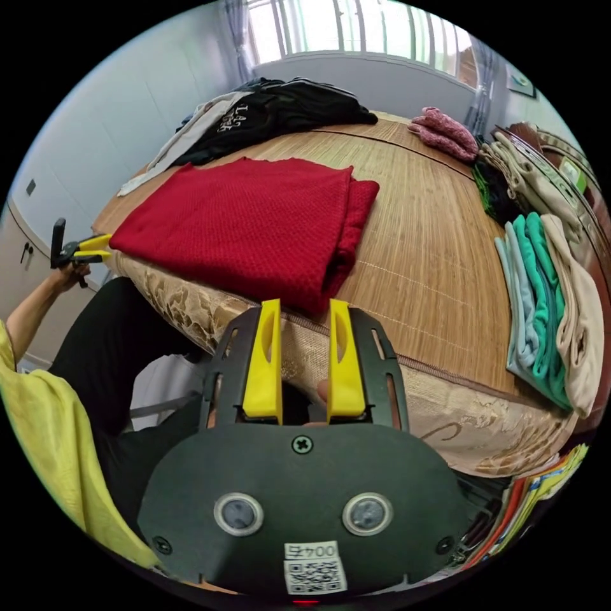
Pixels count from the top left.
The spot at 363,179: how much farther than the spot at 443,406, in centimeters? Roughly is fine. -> 18 centimetres.
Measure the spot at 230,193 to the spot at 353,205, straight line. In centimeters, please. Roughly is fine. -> 24 centimetres.
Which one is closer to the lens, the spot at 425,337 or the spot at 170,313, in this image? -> The spot at 425,337.
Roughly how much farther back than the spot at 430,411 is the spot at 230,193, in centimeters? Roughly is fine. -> 13 centimetres.
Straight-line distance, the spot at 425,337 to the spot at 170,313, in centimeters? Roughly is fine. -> 41 centimetres.
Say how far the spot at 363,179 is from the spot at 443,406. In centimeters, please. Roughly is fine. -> 46 centimetres.
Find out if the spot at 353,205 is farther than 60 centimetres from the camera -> Nope.
